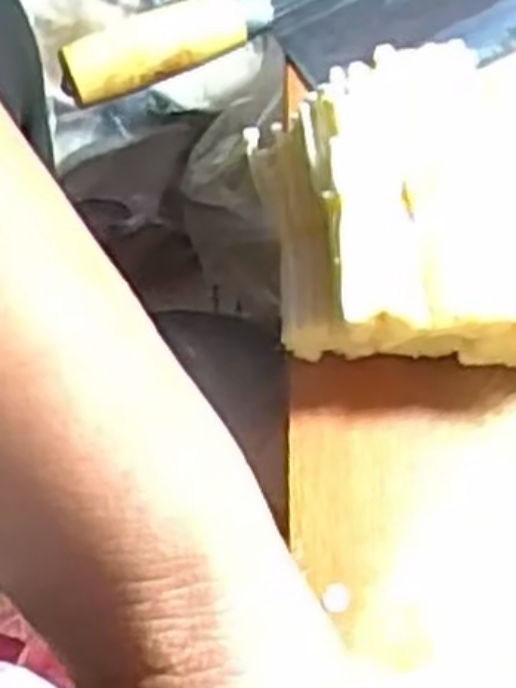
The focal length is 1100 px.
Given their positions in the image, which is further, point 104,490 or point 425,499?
point 425,499

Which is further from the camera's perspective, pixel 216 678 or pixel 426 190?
pixel 426 190

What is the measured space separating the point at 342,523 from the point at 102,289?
0.232 metres

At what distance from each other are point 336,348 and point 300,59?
6.52 inches

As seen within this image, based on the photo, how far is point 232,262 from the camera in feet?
2.348

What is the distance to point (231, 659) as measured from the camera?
18.8cm

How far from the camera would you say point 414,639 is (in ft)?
1.297

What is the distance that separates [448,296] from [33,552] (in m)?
0.240

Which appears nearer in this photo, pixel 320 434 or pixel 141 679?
pixel 141 679

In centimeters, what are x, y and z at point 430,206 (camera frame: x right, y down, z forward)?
(6.5, -5.2, 42.1)

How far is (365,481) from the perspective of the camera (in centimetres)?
41.9

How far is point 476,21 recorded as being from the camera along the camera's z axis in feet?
1.703

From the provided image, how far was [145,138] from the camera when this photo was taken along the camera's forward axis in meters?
0.668

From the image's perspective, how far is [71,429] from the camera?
18.6cm

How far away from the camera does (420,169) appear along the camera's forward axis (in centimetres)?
42.7

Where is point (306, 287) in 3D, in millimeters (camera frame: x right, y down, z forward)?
(18, -21, 422)

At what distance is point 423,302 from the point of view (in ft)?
1.302

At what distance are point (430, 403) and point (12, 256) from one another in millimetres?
271

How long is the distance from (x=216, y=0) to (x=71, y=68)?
0.073 m

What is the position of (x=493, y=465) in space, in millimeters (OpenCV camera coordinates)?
(87, 45, 418)

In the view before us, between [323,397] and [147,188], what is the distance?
284 millimetres
